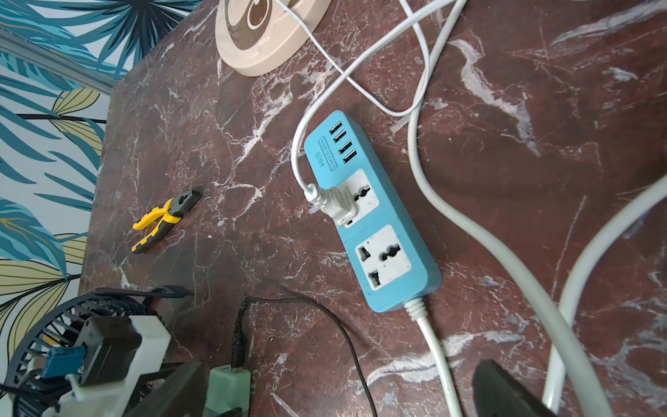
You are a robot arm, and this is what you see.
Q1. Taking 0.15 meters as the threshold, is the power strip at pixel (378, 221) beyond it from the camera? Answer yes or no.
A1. yes

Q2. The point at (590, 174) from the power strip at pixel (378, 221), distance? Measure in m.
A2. 0.131 meters

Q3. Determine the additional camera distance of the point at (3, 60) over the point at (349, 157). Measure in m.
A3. 0.390 meters

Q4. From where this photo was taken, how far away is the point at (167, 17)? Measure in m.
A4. 0.591 meters

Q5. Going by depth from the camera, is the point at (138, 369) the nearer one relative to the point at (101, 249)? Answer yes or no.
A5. yes

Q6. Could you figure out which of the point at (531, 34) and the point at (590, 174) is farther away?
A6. the point at (531, 34)

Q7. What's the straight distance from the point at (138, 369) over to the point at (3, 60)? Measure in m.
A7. 0.814 meters

